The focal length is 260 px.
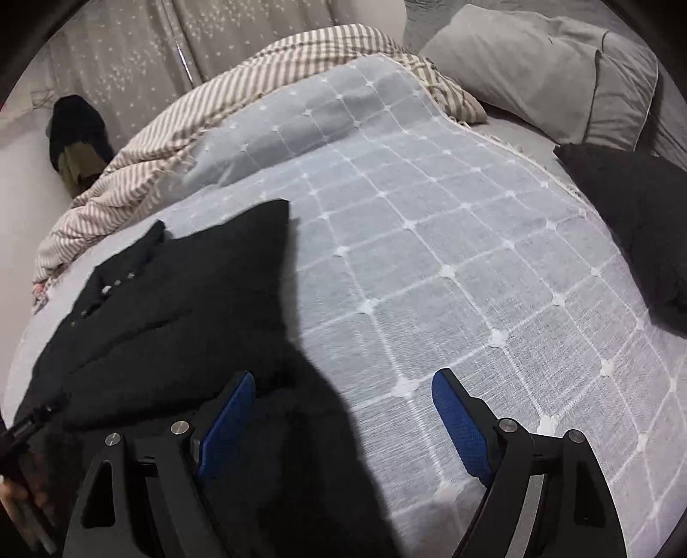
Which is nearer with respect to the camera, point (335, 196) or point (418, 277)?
point (418, 277)

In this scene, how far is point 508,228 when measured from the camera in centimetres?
22.1

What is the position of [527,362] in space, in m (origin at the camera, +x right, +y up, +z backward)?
(0.122, -0.042, -0.142)

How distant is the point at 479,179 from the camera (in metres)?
0.285

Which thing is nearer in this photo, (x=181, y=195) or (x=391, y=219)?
(x=391, y=219)

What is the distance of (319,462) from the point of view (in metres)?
0.126

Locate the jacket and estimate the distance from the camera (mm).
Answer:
[172,301], 194 mm

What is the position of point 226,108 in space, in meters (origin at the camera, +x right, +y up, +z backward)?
(-0.268, 0.437, -0.445)

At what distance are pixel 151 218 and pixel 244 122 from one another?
337mm

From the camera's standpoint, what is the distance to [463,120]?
42.3 centimetres

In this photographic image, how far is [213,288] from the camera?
0.193 meters

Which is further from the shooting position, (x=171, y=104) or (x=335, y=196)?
(x=171, y=104)

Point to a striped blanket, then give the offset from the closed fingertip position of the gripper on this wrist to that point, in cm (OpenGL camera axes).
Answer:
(172,142), offset (-41.2, 41.5, -32.6)

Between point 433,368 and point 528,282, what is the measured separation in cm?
11.2

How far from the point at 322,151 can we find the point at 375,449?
48.4 cm

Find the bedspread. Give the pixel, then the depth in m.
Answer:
(430, 258), 0.221 m

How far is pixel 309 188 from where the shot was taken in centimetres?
35.8

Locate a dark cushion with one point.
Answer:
(636, 215)

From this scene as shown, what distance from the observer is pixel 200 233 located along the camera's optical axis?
0.288 m

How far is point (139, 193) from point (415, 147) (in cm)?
65.0

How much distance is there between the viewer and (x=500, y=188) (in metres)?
0.266
